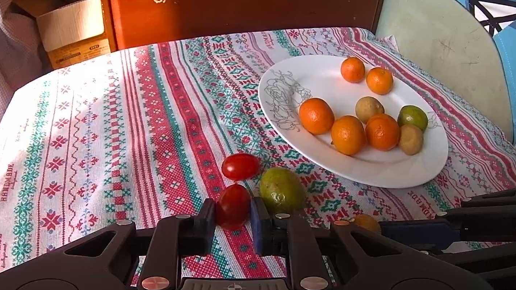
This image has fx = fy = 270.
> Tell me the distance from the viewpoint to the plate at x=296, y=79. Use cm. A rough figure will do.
Estimated at 28 cm.
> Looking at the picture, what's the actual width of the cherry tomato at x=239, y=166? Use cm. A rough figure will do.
2 cm
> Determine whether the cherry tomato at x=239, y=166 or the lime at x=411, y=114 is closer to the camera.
It's the cherry tomato.
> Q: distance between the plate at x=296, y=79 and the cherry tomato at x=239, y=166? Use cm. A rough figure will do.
It comes to 14 cm.
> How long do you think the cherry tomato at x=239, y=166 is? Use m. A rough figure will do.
Looks like 0.03 m.
